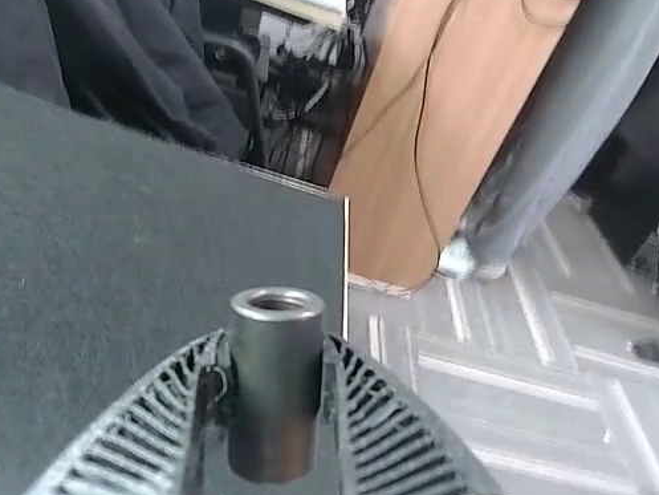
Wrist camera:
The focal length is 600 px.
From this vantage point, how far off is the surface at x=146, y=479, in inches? 3.5 in
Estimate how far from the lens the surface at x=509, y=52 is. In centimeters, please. 138.5 cm
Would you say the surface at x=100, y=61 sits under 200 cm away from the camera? Yes
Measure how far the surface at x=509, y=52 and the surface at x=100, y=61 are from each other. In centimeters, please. 98.3 cm
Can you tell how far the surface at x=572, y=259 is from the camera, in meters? 2.184 m
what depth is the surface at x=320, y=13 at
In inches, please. 40.2 in
